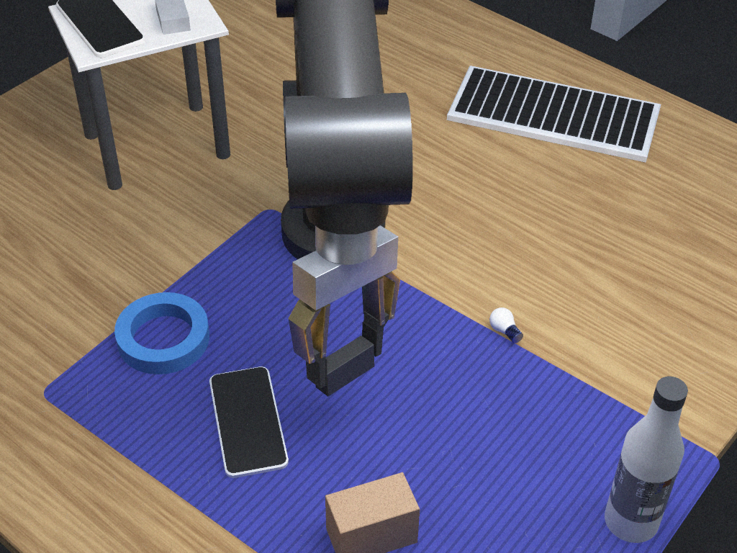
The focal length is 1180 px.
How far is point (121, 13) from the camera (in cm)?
157.9
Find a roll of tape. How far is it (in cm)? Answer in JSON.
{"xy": [165, 356], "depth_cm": 143.3}
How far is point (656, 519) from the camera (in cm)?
126.2
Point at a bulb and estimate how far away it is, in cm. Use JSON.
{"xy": [505, 324], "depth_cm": 147.3}
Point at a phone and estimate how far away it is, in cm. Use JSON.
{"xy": [247, 422], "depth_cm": 138.5}
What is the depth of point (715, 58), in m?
3.243
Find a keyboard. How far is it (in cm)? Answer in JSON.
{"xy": [555, 113], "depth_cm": 177.6}
